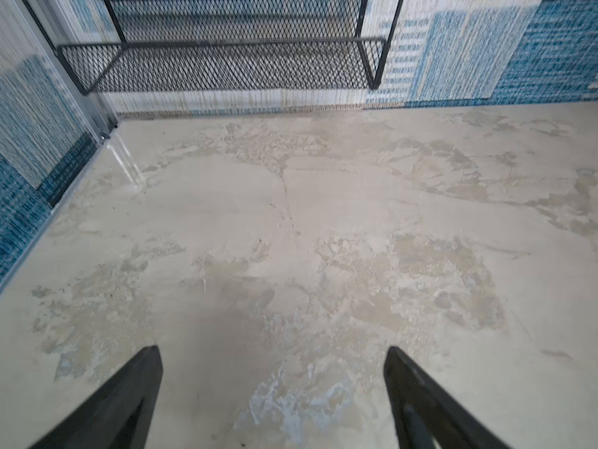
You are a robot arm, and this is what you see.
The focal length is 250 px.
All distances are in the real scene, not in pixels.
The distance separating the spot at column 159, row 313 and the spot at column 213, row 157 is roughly 7.5 inches.
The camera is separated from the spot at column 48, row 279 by 8.1 inches.
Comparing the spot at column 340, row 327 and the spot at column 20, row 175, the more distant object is the spot at column 20, row 175.
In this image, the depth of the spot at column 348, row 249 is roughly 9.4 inches.
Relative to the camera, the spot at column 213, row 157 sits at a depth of 12.3 inches.
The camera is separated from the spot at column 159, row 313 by 7.6 inches.
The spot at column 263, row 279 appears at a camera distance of 8.5 inches.
